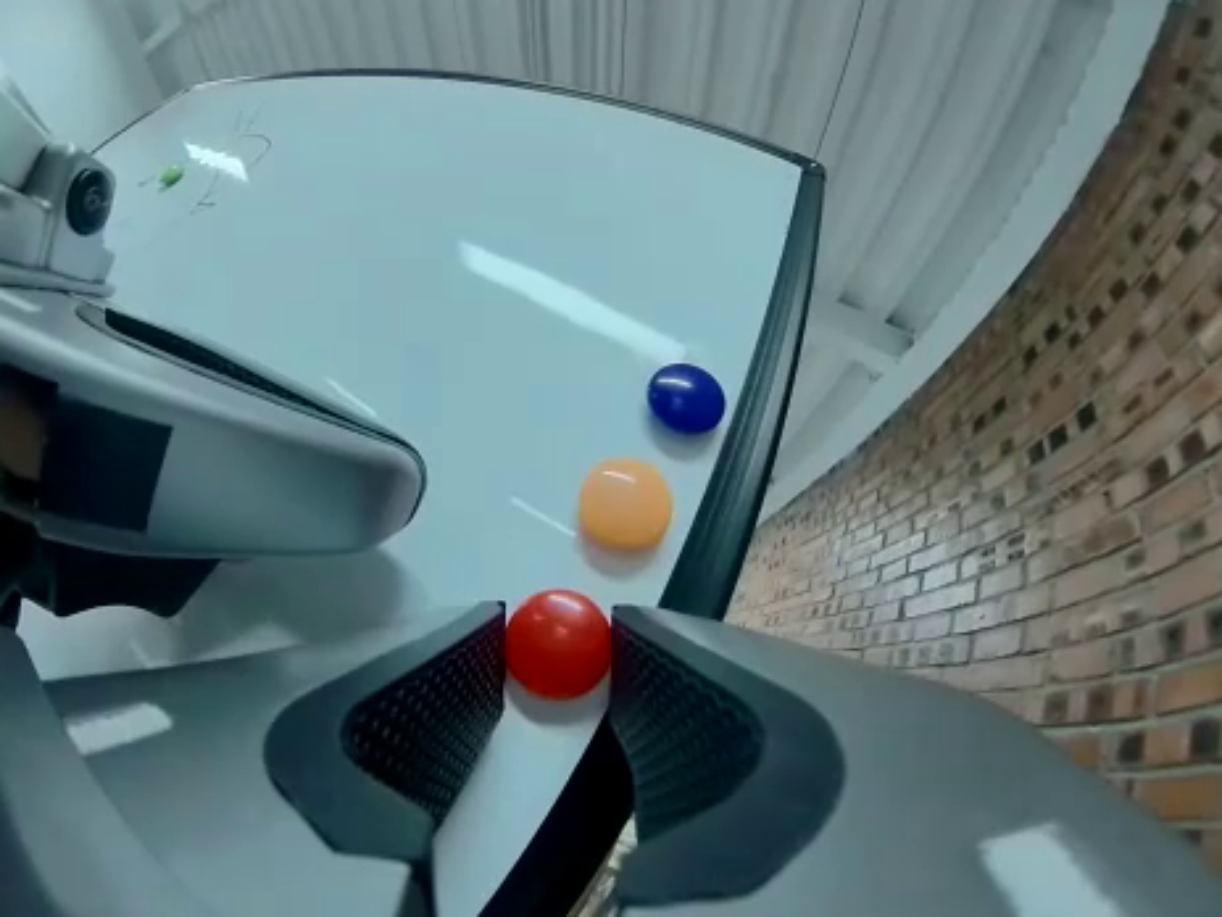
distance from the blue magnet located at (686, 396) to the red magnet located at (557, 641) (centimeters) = 9
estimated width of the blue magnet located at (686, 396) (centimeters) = 3
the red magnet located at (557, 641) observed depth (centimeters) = 11
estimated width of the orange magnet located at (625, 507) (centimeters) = 3
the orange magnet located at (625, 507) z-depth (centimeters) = 12
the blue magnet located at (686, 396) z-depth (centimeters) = 14
